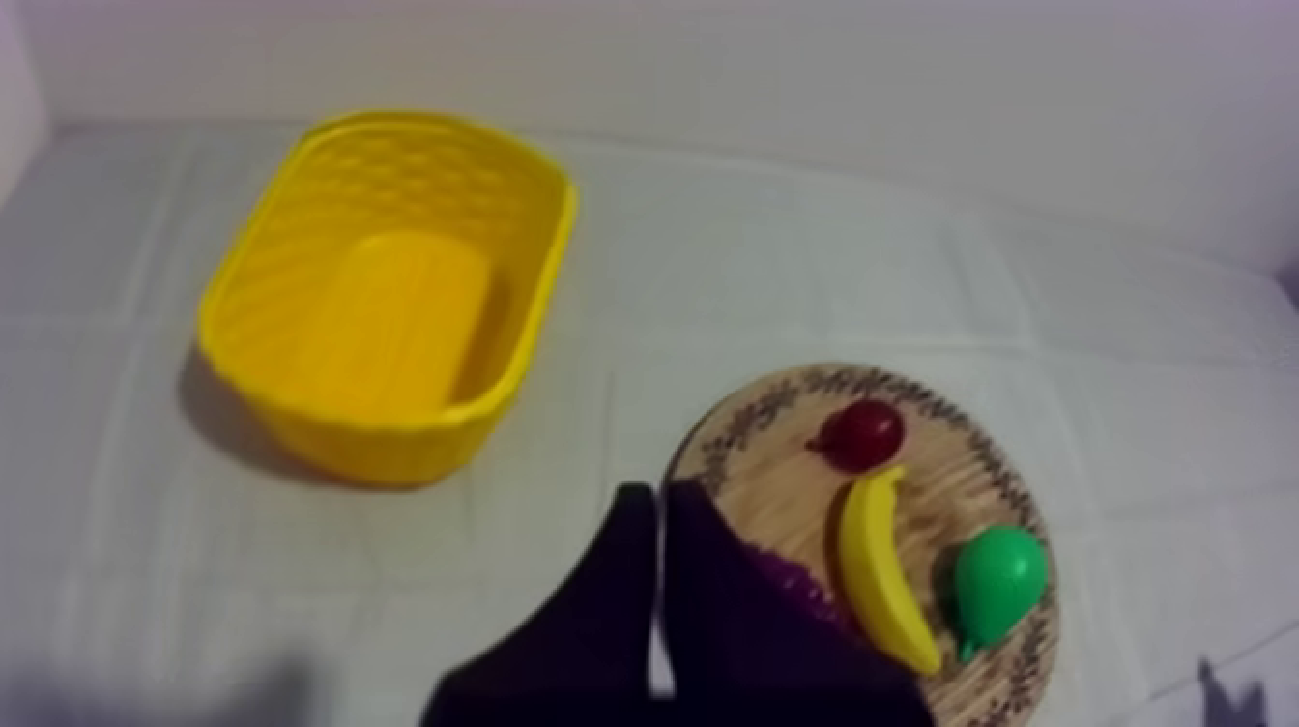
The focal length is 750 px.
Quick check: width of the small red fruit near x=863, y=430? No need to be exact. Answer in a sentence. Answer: In reality, the small red fruit near x=863, y=430 is 59 mm wide.
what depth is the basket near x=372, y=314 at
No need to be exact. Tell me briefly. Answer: The depth at the basket near x=372, y=314 is 504 mm.
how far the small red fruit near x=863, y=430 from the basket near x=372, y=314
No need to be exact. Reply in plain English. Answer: Straight-line distance, the small red fruit near x=863, y=430 to the basket near x=372, y=314: 357 mm.
